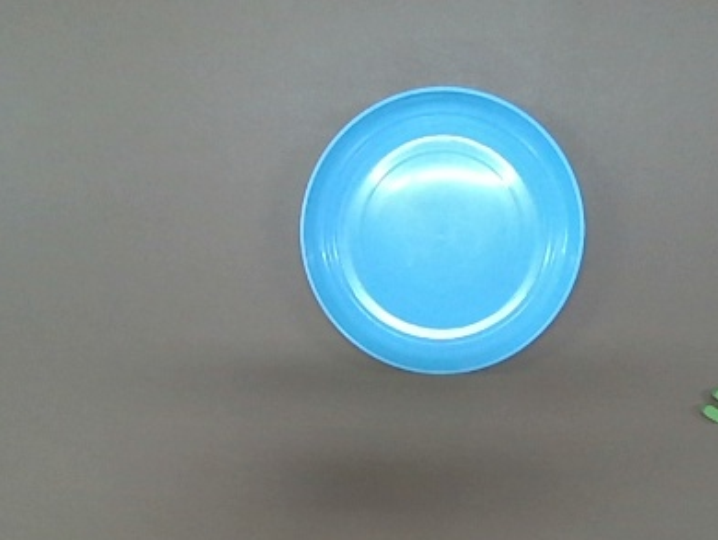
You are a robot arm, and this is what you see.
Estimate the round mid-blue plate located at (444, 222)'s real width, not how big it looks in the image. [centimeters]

~19.6 cm.

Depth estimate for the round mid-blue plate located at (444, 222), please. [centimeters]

~51.2 cm.

